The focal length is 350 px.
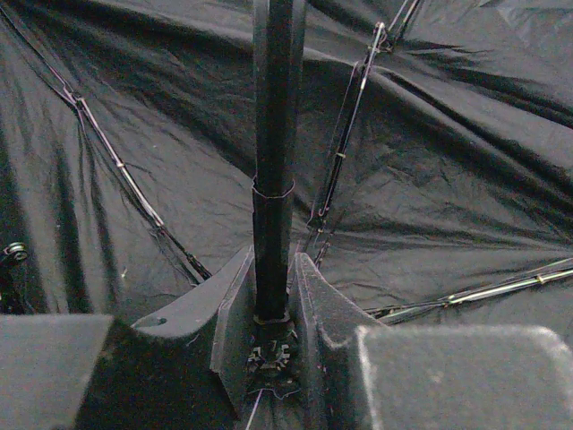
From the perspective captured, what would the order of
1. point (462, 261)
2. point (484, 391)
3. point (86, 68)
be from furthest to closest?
point (86, 68) > point (462, 261) > point (484, 391)

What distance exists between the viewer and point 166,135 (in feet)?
1.173

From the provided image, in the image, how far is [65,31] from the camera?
35.4 cm

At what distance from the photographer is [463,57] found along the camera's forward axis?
1.161 ft

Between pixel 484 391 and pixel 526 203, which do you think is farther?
pixel 526 203

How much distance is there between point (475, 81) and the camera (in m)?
0.353

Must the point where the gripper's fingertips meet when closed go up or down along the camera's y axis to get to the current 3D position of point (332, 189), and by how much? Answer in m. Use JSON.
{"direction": "up", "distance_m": 0.048}

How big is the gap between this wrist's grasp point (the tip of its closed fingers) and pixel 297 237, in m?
0.202

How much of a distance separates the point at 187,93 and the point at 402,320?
0.300 m

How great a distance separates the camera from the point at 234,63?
34.8cm

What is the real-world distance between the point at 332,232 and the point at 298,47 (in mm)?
287

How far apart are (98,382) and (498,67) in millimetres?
423

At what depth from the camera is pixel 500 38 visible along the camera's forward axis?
0.354m

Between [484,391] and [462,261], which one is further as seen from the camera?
[462,261]

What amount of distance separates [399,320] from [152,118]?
1.020 feet

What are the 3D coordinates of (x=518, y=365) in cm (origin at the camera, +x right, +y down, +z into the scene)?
(2.1, 1.3, 3.2)

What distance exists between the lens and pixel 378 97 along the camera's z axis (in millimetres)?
346

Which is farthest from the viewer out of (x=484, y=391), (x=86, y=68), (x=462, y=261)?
(x=86, y=68)

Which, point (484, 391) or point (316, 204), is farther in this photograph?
point (316, 204)

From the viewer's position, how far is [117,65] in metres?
0.358

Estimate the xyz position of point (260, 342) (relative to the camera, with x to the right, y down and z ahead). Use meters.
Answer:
(-0.010, 0.044, 0.124)

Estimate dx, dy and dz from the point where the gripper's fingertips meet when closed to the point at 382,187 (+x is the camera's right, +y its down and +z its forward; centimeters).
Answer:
(10.0, -5.0, 20.1)

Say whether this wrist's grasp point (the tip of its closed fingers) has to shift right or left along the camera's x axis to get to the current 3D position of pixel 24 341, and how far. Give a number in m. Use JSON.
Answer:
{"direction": "left", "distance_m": 0.019}

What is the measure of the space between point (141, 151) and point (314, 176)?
17.4cm

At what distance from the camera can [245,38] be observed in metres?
0.343

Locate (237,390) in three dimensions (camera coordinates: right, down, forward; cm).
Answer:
(-1.2, 4.1, 8.3)

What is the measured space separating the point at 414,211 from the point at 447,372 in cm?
33.3
